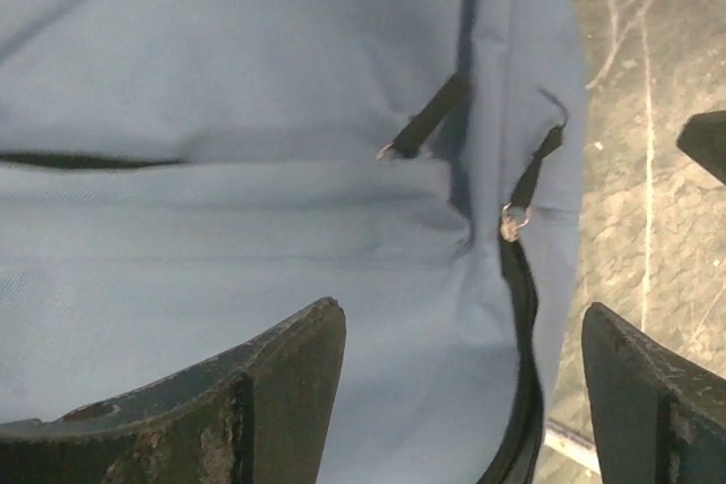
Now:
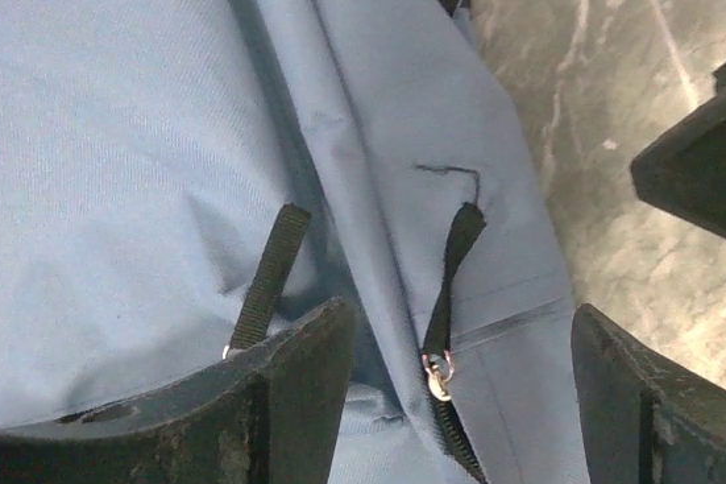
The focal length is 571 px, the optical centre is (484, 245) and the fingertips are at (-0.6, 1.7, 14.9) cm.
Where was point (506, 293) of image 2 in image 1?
[557, 193]
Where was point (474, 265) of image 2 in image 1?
[548, 166]
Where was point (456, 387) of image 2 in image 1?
[525, 233]
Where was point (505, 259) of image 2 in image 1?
[563, 172]
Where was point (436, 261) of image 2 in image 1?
[526, 152]
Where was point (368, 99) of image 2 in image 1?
[521, 38]
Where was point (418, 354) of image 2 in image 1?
[501, 207]
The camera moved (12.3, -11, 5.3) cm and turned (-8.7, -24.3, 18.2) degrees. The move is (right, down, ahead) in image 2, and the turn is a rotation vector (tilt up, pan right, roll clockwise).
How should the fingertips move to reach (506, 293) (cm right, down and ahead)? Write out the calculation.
Same point in image 1: (557, 193)
Lens distortion: small
Without the rotation = (557, 193) rotated by (8.7, 24.3, -18.2) degrees = (797, 20)
Parallax in x = 797 - 506 = 291 px
Pixels from centre = 797 - 484 = 313 px
Depth = (focal length * move right - pixels from centre * move ahead) / parallax = (571 * 12.3 - 313 * 5.3) / 291 = (7023.3 - 1658.9) / 291 = 5364.4 / 291 = 18.4 cm
Right of the camera = (x - centre x) * depth / focal length = (506 - 484) * 18.4 / 571 = 0.7 cm
Down from the camera = (y - centre y) * depth / focal length = (293 - 245) * 18.4 / 571 = 1.5 cm
Offset = (right, down, depth) - fingertips = (0.7, 1.5, 18.4) - (-0.6, 1.7, 14.9) = (1.3, -0.2, 3.5) cm
Is that point where the fingertips would close? no
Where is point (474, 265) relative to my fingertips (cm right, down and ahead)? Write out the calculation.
Same point in image 1: (548, 166)
Lens distortion: small
Without the rotation = (548, 166) rotated by (8.7, 24.3, -18.2) degrees = (776, -6)
Parallax in x = 776 - 474 = 302 px
Pixels from centre = 776 - 484 = 292 px
Depth = (focal length * move right - pixels from centre * move ahead) / parallax = (571 * 12.3 - 292 * 5.3) / 302 = (7023.3 - 1547.6) / 302 = 5475.7 / 302 = 18.1 cm
Right of the camera = (x - centre x) * depth / focal length = (474 - 484) * 18.1 / 571 = -0.3 cm
Down from the camera = (y - centre y) * depth / focal length = (265 - 245) * 18.1 / 571 = 0.6 cm
Offset = (right, down, depth) - fingertips = (-0.3, 0.6, 18.1) - (-0.6, 1.7, 14.9) = (0.3, -1.1, 3.2) cm
Is that point where the fingertips would close? no
